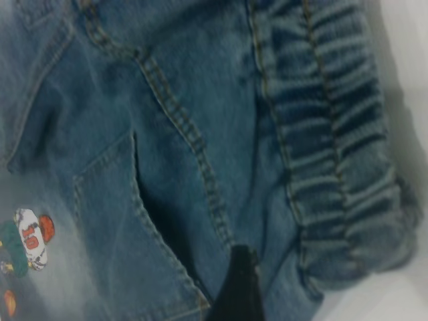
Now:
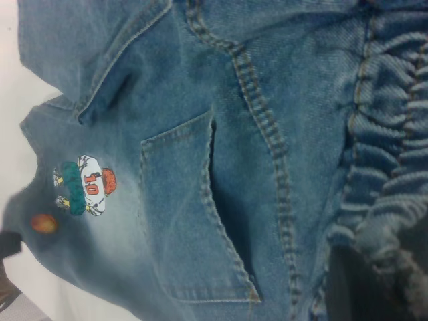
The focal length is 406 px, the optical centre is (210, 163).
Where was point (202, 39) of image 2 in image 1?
[106, 51]
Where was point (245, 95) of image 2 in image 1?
[158, 99]
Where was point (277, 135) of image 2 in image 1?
[194, 131]
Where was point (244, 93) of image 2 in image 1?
[157, 97]
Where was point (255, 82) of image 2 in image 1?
[164, 84]
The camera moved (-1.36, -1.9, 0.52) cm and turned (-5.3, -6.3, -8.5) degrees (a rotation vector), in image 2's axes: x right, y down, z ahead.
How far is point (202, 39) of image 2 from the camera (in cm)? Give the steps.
Same point in image 1: (106, 51)
Lens distortion: small
Corrected for the turn = (106, 51) rotated by (5.3, 6.3, 8.5) degrees = (170, 1)
Disparity in y = 1 − 39 = -38 px
Pixels from centre = 1 − 163 = -162 px
Depth = (focal length × move down − pixels from centre × move ahead) ÷ disparity = (406 × (-1.9) − (-162) × 0.52) ÷ (-38) = (-771.4 − (-84.24)) ÷ (-38) = -687.16 ÷ (-38) = 18.1 cm
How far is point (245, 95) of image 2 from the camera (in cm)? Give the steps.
Same point in image 1: (158, 99)
Lens distortion: small
Corrected for the turn = (158, 99) rotated by (5.3, 6.3, 8.5) degrees = (215, 57)
Disparity in y = 57 − 95 = -38 px
Pixels from centre = 57 − 163 = -106 px
Depth = (focal length × move down − pixels from centre × move ahead) ÷ disparity = (406 × (-1.9) − (-106) × 0.52) ÷ (-38) = (-771.4 − (-55.12)) ÷ (-38) = -716.28 ÷ (-38) = 18.8 cm
